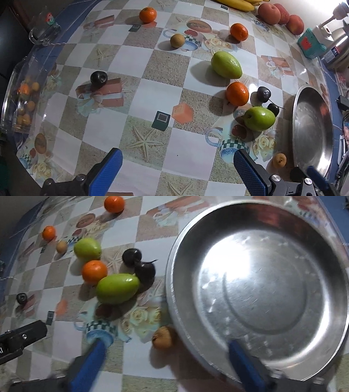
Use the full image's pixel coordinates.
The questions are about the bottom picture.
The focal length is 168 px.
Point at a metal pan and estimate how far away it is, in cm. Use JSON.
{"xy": [259, 281], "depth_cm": 17.6}
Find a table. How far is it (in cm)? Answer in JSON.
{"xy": [139, 379], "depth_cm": 16.9}
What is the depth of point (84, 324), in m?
0.211
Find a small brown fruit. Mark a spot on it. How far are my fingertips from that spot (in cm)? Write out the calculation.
Where the fingertips would meet: at (166, 340), depth ≈ 12.9 cm
Small brown fruit: at (164, 337), depth ≈ 15.9 cm
Ahead = object depth - fingertip depth = 15.9 - 12.9 = 3.0 cm
Right of the fingertips ≈ -0.2 cm
Down from the fingertips ≈ 0.5 cm
Total distance = sqrt(ahead^2 + right^2 + down^2) = sqrt(3.0^2 + (-0.2)^2 + 0.5^2) = 3.0 cm
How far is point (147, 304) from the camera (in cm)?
20.1
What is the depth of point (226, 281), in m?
0.187
